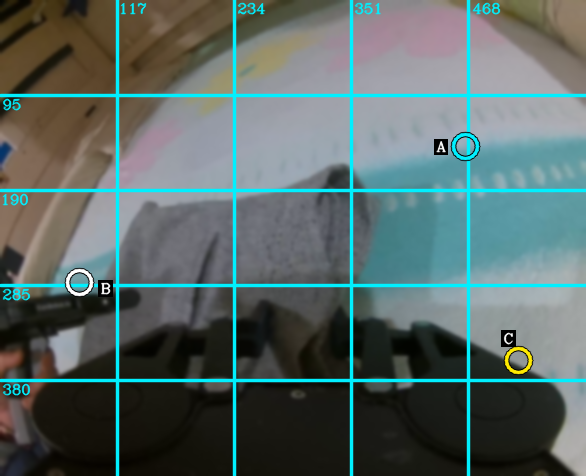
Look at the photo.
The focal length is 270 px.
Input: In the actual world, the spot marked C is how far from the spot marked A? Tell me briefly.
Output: About 165 mm apart.
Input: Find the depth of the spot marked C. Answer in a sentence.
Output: I'd say 98 mm.
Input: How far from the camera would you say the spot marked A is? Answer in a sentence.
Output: That's 184 mm.
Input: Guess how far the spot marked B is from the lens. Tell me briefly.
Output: About 416 mm from the camera.
